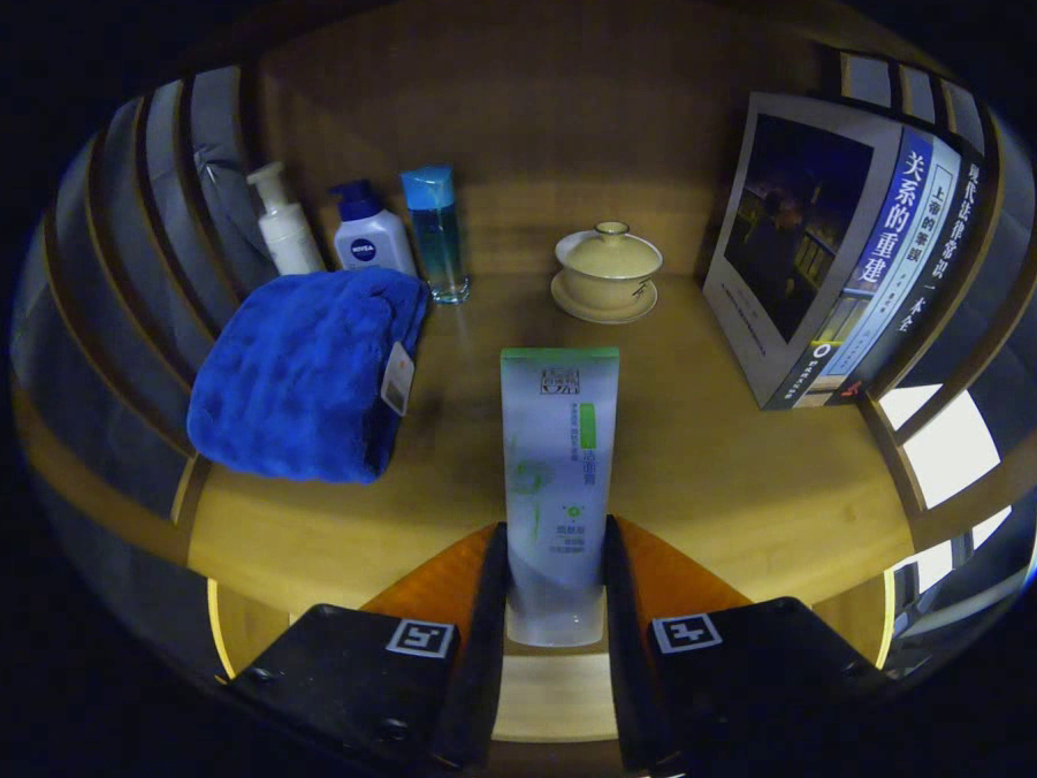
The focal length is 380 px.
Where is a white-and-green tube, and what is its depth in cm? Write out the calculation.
Pixel: (556, 490)
Edges: (505, 497), (608, 497)
Apparent size = 608 - 505 = 103 px
Real size ≈ 3.4 cm
Distance = focal length × real size / apparent size = 380 × 3.4 / 103 = 12.5 cm
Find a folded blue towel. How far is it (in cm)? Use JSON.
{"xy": [305, 375], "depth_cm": 20.3}
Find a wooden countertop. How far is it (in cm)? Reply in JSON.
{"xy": [730, 468], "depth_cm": 22.4}
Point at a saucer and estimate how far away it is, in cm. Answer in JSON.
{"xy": [604, 315], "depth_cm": 30.5}
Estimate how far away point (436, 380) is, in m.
0.278
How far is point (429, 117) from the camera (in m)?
0.228
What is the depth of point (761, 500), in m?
0.206
